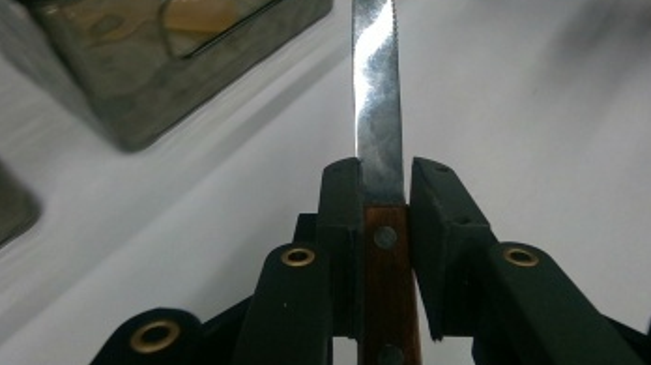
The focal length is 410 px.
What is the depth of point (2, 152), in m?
0.174
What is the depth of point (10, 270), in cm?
14.8
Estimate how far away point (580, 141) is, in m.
0.210
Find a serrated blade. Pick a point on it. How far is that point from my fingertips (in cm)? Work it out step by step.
Where the fingertips would meet: pixel (382, 193), depth ≈ 11.4 cm
Serrated blade: pixel (376, 77), depth ≈ 10.3 cm
Ahead = object depth − fingertip depth = 10.3 − 11.4 = -1.1 cm
Right of the fingertips ≈ -0.2 cm
Down from the fingertips ≈ -3.0 cm
Distance = √(ahead² + right² + down²) = √((-1.1)² + (-0.2)² + (-3.0)²) = 3.2 cm
